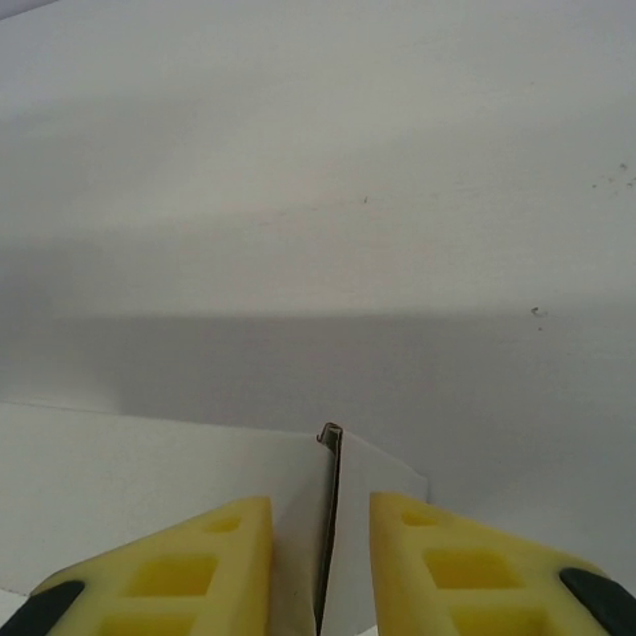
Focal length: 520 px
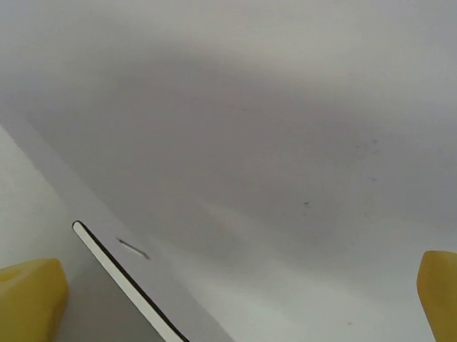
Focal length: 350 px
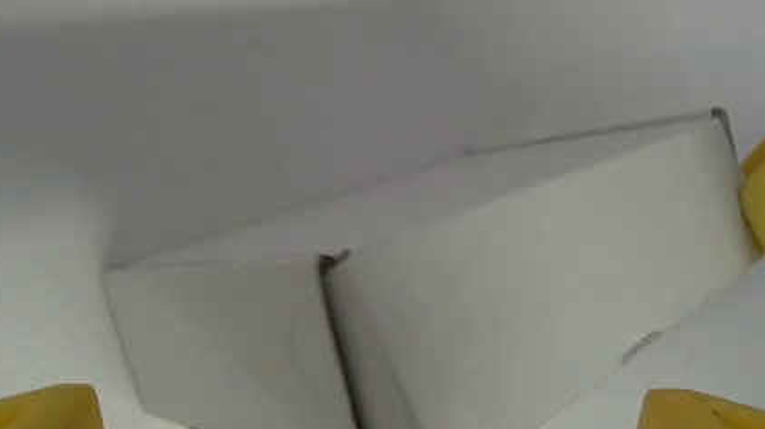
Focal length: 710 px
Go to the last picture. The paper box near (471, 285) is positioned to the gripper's right.
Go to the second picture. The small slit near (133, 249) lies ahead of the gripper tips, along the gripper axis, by 5in.
